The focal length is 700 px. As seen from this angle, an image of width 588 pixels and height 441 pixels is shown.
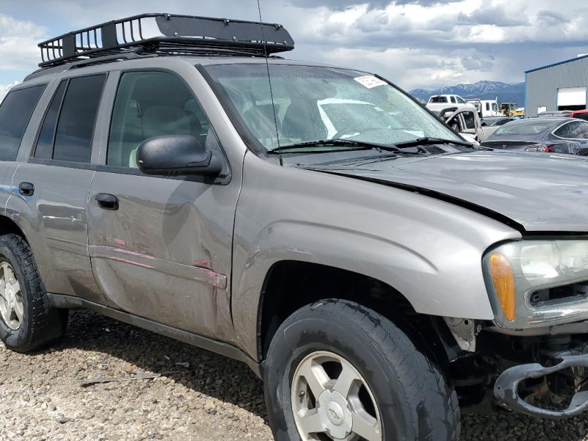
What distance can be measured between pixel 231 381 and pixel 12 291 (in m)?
1.78

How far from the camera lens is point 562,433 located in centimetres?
342

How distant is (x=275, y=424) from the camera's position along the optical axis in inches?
116

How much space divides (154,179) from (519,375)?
2.03 metres

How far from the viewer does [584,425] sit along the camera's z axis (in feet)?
11.4

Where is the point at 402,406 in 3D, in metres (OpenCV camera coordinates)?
(0.39, 0.66, 2.43)

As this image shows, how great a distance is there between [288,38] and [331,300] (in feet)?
8.89

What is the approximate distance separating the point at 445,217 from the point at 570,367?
0.67 m

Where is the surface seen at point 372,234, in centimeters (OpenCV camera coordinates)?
(29, 5, 253)

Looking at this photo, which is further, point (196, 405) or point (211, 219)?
point (196, 405)

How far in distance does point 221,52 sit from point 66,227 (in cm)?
137

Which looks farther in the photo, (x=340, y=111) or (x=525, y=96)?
(x=525, y=96)

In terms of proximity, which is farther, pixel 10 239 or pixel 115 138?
pixel 10 239

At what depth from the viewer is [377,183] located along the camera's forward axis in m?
2.70

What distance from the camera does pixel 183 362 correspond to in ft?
15.2

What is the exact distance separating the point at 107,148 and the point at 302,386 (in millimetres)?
1846

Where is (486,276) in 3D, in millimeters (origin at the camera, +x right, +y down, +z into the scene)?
(638, 186, 2285)

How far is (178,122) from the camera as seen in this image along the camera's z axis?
3.58 m

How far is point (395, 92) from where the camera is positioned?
4266mm

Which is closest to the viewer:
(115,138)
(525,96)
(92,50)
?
(115,138)

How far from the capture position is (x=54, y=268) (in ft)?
14.3

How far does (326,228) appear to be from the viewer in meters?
2.68

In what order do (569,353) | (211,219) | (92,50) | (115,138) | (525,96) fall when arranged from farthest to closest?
(525,96) → (92,50) → (115,138) → (211,219) → (569,353)
